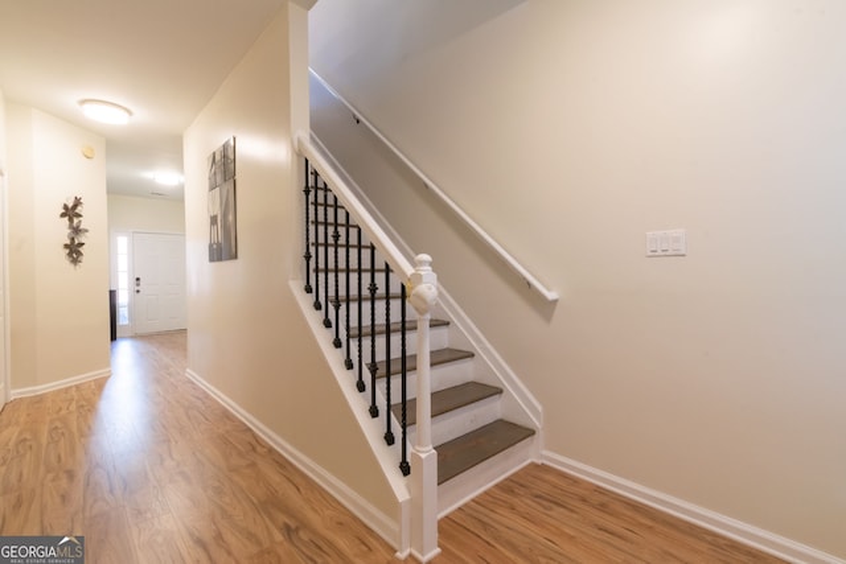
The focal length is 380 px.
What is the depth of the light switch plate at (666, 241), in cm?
165.2
